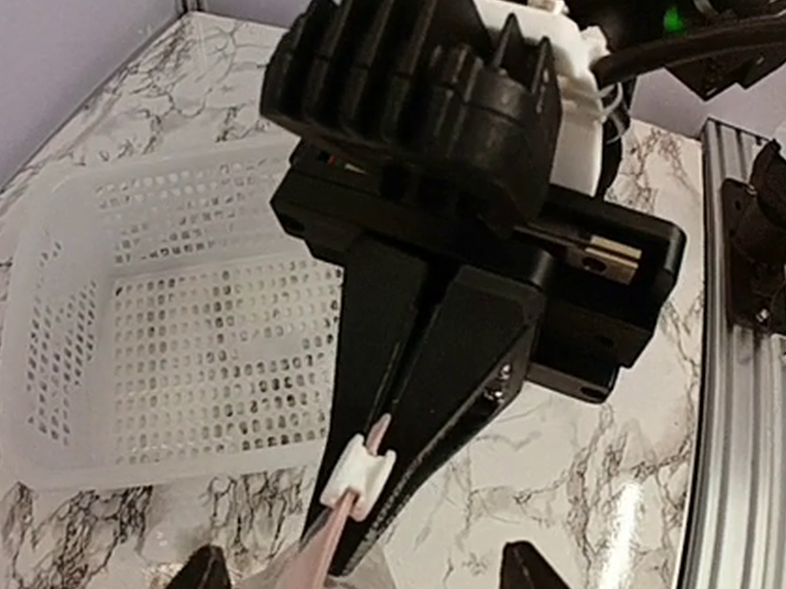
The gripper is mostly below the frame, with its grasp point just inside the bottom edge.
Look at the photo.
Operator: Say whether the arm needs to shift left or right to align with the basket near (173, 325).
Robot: left
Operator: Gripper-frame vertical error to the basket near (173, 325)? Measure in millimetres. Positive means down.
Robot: 182
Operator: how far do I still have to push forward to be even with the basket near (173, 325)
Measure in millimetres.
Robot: 367
